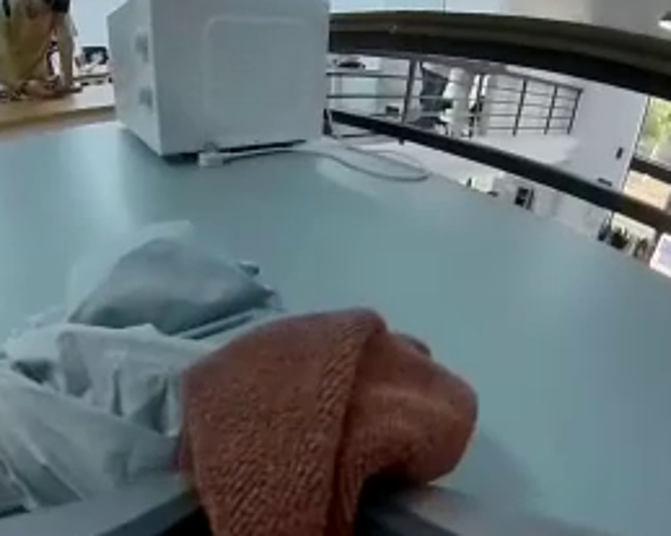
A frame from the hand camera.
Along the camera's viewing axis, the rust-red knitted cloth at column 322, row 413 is eight centimetres out.
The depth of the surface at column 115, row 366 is eleven centimetres.
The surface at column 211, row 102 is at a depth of fifty-four centimetres.
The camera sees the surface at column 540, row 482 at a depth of eighteen centimetres.
